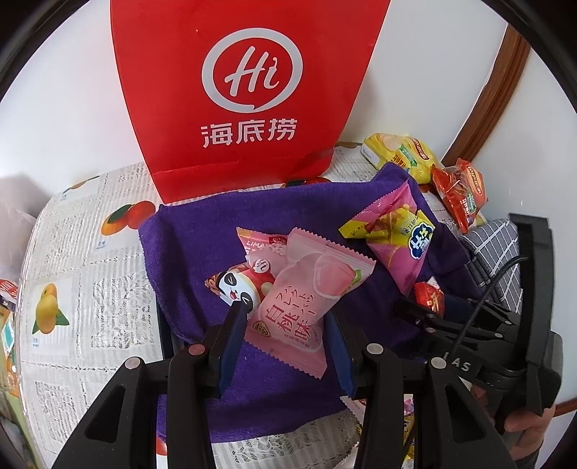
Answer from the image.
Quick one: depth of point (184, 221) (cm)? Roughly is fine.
The camera is separated from point (184, 221) by 20 centimeters.
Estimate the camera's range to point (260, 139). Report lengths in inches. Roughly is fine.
The depth of point (260, 139) is 8 inches.
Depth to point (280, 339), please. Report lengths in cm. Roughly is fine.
The distance from the camera to point (280, 339) is 11 centimeters.
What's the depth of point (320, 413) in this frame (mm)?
Point (320, 413) sits 125 millimeters from the camera.
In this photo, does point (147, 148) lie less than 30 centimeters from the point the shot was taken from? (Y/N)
Y
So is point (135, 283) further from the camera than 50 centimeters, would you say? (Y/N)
N
